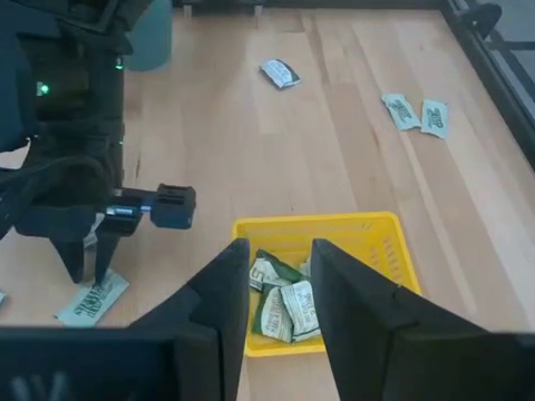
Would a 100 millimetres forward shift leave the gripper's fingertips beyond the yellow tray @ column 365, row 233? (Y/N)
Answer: N
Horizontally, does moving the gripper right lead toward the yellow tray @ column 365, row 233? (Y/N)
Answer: Y
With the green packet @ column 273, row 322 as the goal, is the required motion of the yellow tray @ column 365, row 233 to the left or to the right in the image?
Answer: left
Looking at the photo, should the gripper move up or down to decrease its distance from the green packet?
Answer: down
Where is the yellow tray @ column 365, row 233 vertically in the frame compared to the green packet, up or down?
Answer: up
